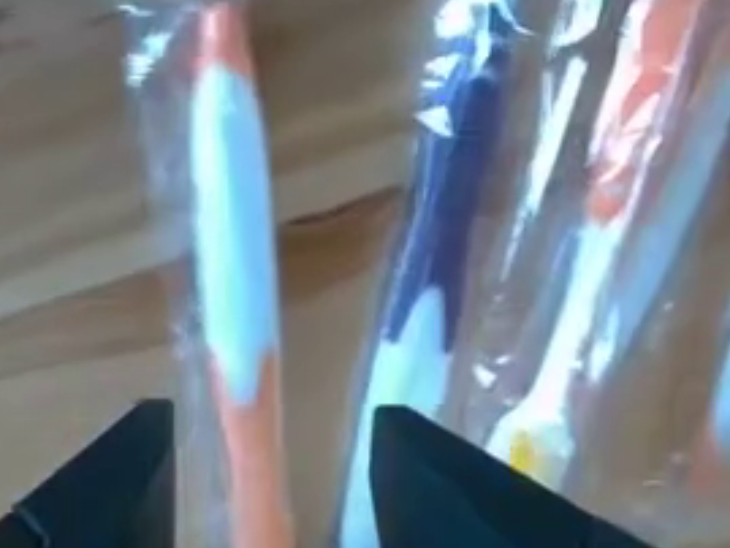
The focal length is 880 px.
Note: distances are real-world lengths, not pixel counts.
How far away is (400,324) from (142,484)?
9.6 cm

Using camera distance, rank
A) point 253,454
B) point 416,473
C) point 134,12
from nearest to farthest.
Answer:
point 416,473, point 134,12, point 253,454

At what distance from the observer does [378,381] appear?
0.172m

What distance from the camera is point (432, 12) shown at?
15.7cm

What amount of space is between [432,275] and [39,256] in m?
0.073

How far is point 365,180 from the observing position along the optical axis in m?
0.164

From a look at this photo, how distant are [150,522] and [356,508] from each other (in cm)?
10.9

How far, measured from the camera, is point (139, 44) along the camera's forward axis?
15.0 cm

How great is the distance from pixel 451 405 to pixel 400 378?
1.3cm

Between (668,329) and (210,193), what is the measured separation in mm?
92

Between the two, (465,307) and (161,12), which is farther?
(465,307)

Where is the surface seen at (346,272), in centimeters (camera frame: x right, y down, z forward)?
(-0.4, 0.0, 16.8)

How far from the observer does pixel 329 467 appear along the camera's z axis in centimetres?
17.9

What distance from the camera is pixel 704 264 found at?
179 mm

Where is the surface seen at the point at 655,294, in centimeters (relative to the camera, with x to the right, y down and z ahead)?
(5.3, 0.4, 17.8)

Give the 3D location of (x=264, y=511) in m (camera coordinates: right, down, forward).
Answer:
(-0.020, 0.047, 0.174)

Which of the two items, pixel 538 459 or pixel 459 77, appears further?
pixel 538 459

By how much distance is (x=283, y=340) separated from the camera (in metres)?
0.170

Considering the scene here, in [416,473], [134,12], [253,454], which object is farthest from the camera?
[253,454]

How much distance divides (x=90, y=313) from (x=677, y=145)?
111 millimetres

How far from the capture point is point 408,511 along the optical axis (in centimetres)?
8.9

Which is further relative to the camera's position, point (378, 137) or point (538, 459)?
point (538, 459)

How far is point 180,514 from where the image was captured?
0.177 meters
